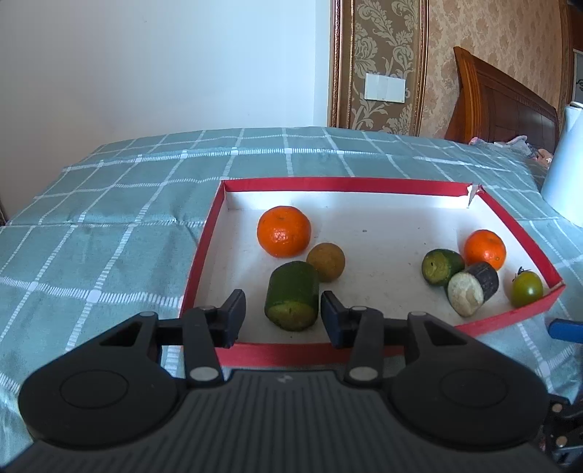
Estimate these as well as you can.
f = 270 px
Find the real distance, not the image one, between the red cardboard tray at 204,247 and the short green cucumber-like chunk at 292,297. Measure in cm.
8.7

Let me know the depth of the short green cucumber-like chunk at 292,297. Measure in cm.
14.4

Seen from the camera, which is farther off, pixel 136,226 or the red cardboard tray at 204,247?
pixel 136,226

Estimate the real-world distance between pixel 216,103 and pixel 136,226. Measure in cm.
60.7

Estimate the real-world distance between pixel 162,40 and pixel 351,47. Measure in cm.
55.7

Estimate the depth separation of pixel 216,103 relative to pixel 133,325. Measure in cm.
65.6

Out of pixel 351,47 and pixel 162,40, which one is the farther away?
pixel 351,47

